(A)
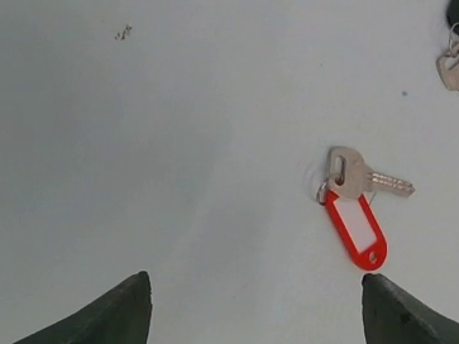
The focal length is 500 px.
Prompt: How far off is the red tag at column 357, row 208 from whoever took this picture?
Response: 24.4 cm

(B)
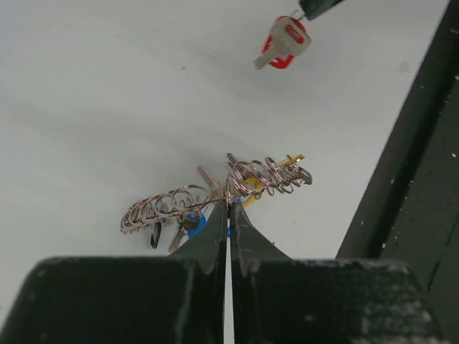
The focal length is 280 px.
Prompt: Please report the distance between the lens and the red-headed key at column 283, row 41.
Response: 17.8 cm

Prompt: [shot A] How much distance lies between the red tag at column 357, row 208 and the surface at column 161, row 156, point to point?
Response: 10.1 cm

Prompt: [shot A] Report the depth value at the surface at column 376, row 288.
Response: 12.7 cm

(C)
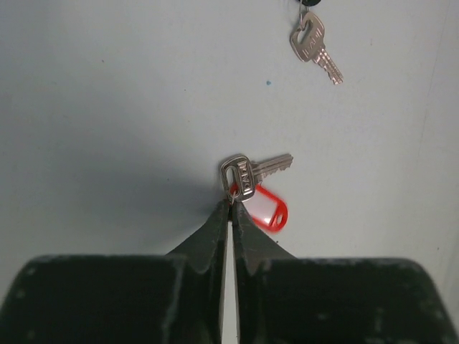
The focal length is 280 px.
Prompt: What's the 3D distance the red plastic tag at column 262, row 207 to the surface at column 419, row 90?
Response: 20.1 cm

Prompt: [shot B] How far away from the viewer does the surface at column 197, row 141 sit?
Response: 31.9 cm

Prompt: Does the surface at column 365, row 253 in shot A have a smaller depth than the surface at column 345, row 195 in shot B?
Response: yes

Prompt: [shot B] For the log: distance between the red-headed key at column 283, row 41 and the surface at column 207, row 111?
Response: 15.6 cm

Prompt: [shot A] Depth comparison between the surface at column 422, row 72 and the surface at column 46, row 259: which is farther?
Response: the surface at column 422, row 72

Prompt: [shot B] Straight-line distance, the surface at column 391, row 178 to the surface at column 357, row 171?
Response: 4.1 cm

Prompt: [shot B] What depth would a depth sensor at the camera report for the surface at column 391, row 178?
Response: 31.6 cm

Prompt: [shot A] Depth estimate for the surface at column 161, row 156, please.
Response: 21.5 cm

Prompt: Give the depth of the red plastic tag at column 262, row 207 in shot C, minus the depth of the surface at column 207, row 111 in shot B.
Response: -15.0 cm

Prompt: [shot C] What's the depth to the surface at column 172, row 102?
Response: 12.7 cm

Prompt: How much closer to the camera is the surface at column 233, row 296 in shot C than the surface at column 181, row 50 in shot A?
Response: 17.1 cm

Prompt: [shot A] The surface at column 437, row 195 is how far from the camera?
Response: 26.2 cm

